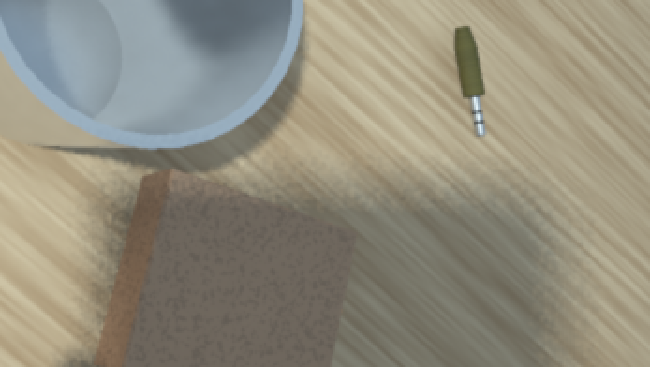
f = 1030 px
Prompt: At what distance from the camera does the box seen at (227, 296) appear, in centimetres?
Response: Looks like 29.4 centimetres.

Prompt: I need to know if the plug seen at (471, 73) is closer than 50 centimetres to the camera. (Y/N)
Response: Y

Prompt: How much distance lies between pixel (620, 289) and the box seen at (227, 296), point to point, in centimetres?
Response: About 17.3 centimetres.

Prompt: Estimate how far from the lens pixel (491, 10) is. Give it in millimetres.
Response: The camera is 388 millimetres from pixel (491, 10).

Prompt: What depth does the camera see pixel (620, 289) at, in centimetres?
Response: I'd say 40.5 centimetres.

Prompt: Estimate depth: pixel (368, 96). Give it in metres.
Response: 0.356 metres or so.

